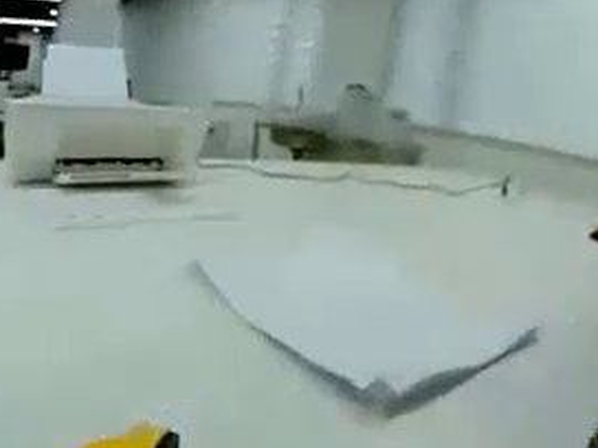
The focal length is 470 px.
what's the gap in depth from the loose sheet at pixel column 146, row 218 to the white printer at pixel column 100, row 141
(Unit: mm)
208mm
Estimate the real-world distance between the white printer at pixel column 100, row 141 and the loose sheet at pixel column 146, row 218. (Unit: mm)
311mm
Pick the nearer of the point at column 7, row 148 and the point at column 484, row 154.
The point at column 7, row 148
What's the distance between the point at column 484, row 154 and the point at column 368, row 106? (Unit: mm)
737mm
